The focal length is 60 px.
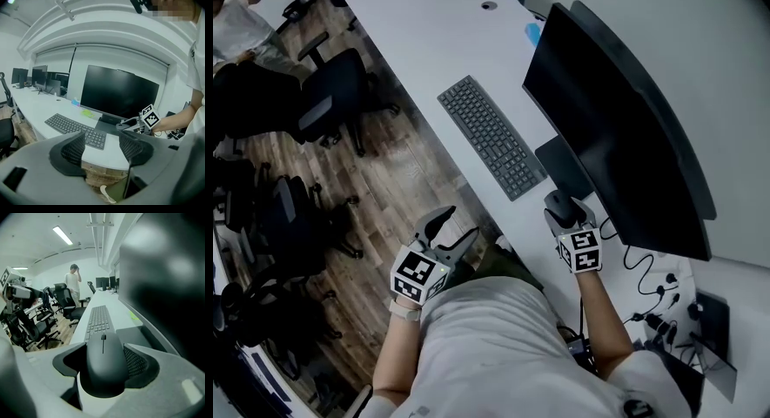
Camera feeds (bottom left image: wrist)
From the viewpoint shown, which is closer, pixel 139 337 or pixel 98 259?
pixel 139 337

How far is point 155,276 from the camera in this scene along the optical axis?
0.088m

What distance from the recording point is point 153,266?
0.266 ft

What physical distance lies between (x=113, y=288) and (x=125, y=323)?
41.77 inches

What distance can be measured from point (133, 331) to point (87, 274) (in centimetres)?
367.6

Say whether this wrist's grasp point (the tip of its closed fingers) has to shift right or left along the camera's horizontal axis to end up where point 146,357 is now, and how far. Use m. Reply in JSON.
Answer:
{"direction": "right", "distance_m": 0.042}

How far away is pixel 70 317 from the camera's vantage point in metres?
1.176

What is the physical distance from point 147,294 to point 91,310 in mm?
442

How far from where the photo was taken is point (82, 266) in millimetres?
2697

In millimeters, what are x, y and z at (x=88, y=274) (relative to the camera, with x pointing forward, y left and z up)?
(2935, 807, 2242)

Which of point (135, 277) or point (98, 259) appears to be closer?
point (135, 277)

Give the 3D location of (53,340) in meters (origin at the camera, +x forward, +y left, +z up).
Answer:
(1.022, 1.005, -0.519)

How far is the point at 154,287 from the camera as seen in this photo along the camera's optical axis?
96 mm

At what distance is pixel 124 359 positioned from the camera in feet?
0.220

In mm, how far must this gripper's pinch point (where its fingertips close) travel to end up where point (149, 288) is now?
160

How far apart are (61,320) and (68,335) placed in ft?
3.083

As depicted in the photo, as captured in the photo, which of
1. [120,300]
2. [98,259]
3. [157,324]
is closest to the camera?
[157,324]

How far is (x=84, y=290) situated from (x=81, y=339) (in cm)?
354.4

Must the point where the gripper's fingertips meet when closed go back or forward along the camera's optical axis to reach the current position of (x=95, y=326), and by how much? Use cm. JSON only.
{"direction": "forward", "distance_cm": 20.2}

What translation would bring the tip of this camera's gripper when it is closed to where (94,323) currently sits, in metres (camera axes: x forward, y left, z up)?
(0.233, 0.043, 0.003)

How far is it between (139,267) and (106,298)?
2.495ft

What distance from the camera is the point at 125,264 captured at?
0.686 ft

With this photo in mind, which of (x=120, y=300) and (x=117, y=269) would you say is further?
(x=117, y=269)

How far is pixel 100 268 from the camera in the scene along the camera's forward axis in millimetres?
2805

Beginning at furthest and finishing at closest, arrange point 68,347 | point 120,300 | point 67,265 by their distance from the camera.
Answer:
1. point 67,265
2. point 120,300
3. point 68,347

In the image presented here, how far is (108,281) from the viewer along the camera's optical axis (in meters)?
1.910

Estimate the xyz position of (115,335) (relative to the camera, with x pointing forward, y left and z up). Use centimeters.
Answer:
(10.4, -2.4, -3.6)
